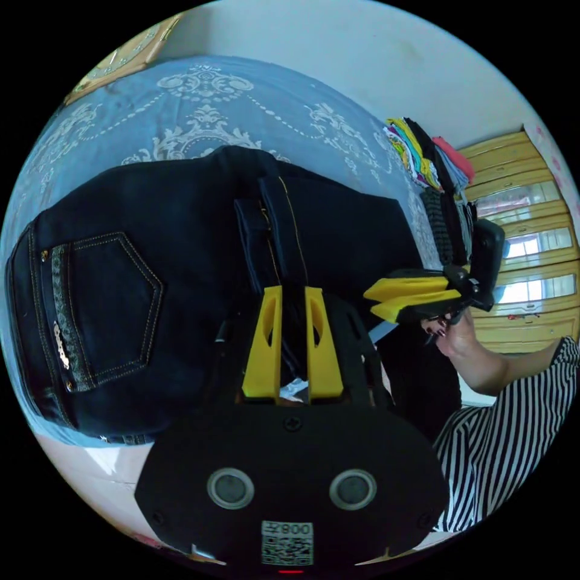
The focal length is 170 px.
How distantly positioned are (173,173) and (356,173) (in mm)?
572

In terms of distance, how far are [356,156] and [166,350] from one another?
2.714 feet

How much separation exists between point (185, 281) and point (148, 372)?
14.1cm

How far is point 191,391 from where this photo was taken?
19.9cm

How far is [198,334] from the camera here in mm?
217

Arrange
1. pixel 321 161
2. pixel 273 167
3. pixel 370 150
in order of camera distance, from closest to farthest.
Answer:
pixel 273 167
pixel 321 161
pixel 370 150

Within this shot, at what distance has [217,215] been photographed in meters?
0.236

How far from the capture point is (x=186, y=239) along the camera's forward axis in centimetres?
21.1

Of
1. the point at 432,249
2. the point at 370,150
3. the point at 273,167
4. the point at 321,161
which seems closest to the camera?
the point at 273,167

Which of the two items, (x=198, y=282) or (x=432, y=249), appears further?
(x=432, y=249)

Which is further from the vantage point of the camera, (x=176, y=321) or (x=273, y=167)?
(x=273, y=167)

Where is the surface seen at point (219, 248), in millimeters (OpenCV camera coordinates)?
(-108, -70, 239)

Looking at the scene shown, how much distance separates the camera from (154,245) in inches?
7.31

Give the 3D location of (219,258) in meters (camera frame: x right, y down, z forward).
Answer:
(-0.107, -0.054, 0.239)

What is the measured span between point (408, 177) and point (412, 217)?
0.393 m

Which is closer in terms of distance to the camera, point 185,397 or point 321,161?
point 185,397

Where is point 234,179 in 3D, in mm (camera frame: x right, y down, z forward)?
(-99, -203, 248)

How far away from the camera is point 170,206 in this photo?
0.193 meters

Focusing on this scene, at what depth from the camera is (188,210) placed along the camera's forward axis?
209mm

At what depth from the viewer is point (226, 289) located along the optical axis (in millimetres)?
243

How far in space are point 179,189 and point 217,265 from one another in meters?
0.140

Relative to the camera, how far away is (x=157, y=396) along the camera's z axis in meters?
0.170

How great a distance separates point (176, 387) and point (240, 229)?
0.852ft
